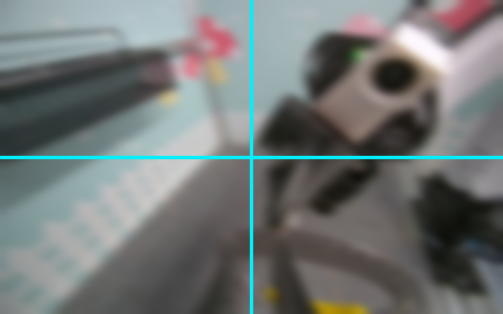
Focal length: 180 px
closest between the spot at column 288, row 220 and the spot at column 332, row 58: the spot at column 288, row 220
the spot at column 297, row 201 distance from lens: 110 millimetres
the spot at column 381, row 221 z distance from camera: 439 millimetres
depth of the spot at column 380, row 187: 525 millimetres
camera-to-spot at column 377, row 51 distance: 97 millimetres
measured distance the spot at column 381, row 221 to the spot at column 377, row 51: 475 millimetres
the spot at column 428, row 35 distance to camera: 89 millimetres
